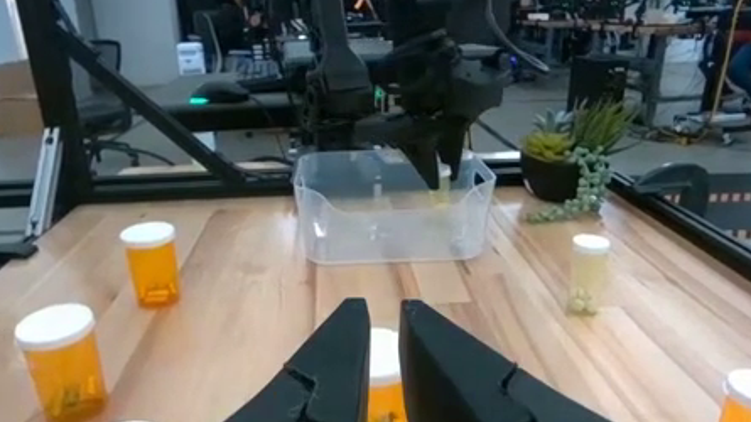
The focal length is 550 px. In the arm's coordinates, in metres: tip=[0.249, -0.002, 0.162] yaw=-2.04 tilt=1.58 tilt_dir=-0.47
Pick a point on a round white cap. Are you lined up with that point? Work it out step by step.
Round white cap: pixel (58, 324)
Where the gripper would land if lowered vertically: below the picture
Offset right in the picture ~ -0.184 m
Offset up in the picture ~ 0.196 m
Picture right, in the arm's axes = (cos(yaw), sin(yaw)) = (cos(-2.04), sin(-2.04)) = (-0.452, -0.892)
Picture up, in the arm's axes = (-sin(yaw), cos(yaw)) = (0.892, -0.452)
Move = offset right * picture right + offset up * picture up = -0.184 * (-0.452, -0.892) + 0.196 * (0.892, -0.452) = (0.258, 0.076) m
New position = tip + move = (0.249, -0.002) + (0.258, 0.076) = (0.507, 0.074) m
Length of the move = sqrt(0.258**2 + 0.076**2) = 0.269 m
Lined up (within 0.02 m)? 0.269 >= 0.02, so no
